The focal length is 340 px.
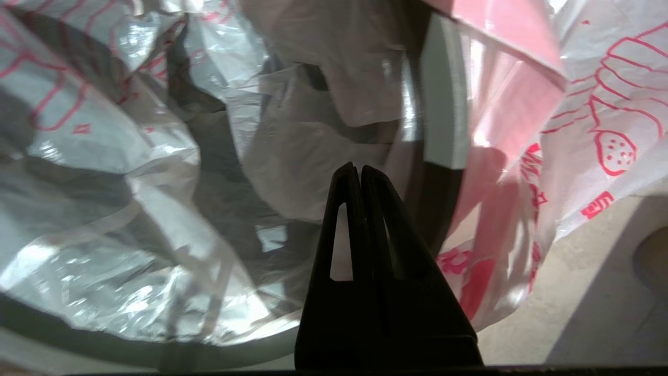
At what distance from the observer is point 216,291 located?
0.618 feet

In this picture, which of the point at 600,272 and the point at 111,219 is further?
the point at 600,272

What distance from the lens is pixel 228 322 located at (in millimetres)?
190

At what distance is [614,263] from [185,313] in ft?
2.074

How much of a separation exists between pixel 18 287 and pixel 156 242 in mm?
67

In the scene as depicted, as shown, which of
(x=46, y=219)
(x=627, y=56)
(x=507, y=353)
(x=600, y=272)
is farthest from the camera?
(x=507, y=353)

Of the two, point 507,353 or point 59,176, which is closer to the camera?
point 59,176

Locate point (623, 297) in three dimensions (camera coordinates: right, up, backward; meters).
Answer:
(0.489, -0.183, -0.566)

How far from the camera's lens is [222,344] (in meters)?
0.189

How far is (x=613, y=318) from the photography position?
0.589 meters

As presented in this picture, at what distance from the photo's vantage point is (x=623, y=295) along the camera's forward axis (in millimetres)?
565

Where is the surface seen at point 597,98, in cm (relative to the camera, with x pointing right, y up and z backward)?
(18.9, 6.5, -24.1)

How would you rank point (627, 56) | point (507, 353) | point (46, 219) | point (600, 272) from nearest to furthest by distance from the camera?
point (46, 219) < point (627, 56) < point (600, 272) < point (507, 353)

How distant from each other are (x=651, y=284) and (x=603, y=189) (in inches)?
20.77

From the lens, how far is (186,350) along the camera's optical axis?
0.184m

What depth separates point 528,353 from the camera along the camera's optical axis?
0.627m

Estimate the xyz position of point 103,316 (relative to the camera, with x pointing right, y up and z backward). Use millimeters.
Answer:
(-127, -70, -183)

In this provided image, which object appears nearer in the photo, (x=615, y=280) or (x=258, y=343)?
(x=258, y=343)

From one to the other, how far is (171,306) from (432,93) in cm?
17.3

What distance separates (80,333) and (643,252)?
0.680 meters

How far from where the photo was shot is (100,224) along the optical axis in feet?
0.608

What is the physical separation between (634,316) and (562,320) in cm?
12.6

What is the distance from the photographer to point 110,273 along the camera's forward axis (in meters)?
0.184
